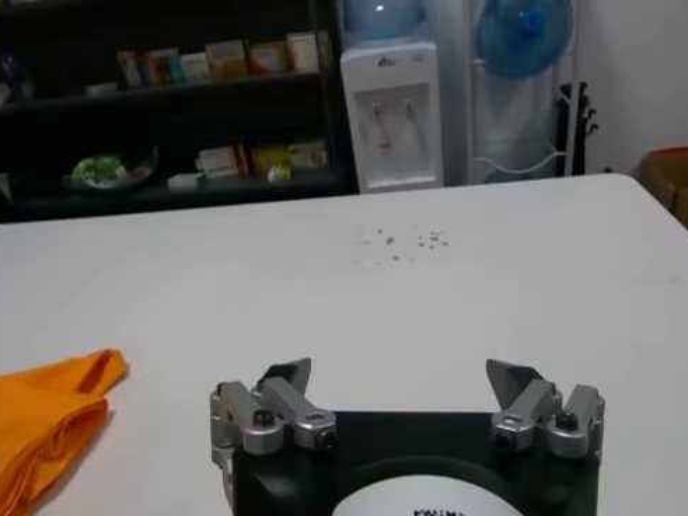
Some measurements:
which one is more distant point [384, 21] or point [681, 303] Point [384, 21]
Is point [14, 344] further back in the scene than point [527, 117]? No
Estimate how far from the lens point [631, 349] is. About 0.36 meters
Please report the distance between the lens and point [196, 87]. About 1.69 meters
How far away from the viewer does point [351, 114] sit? About 1.51 meters
